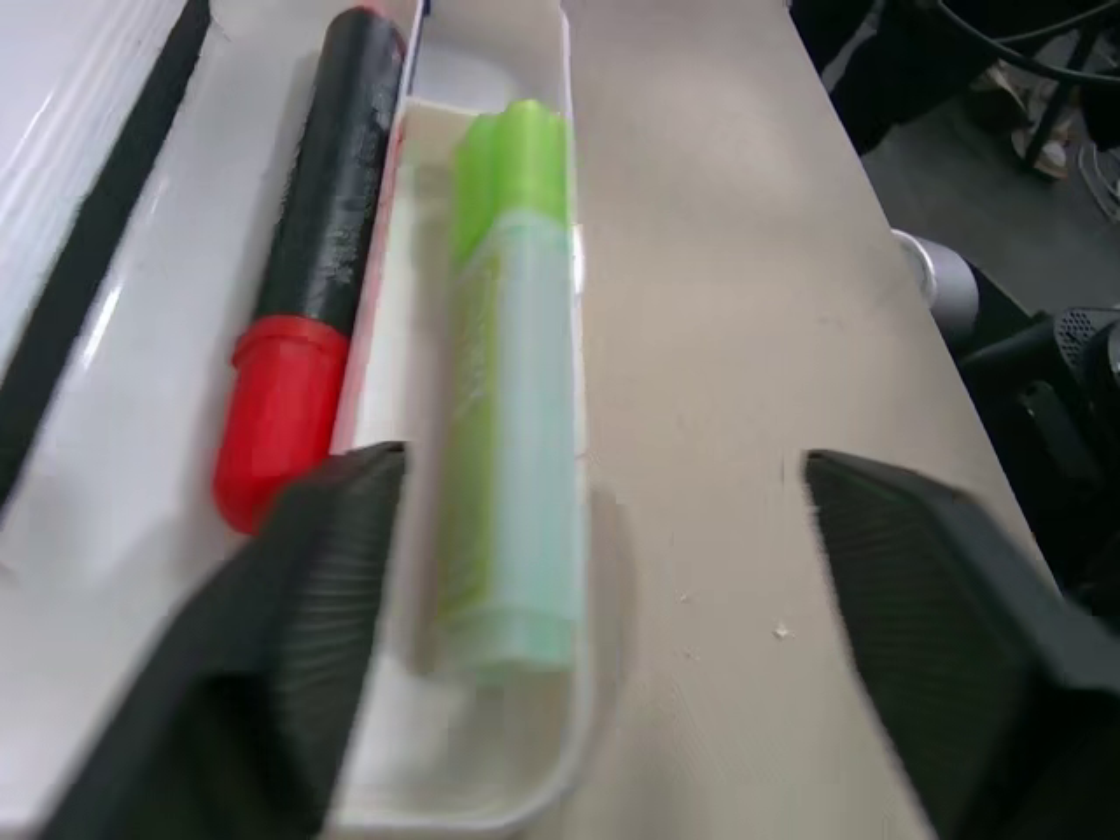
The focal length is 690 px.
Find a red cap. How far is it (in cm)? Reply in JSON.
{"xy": [280, 412], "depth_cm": 10.5}
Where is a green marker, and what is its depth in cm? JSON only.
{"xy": [508, 438], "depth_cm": 10.7}
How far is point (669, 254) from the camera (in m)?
0.169
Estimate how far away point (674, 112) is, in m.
0.200
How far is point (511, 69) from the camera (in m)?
0.184
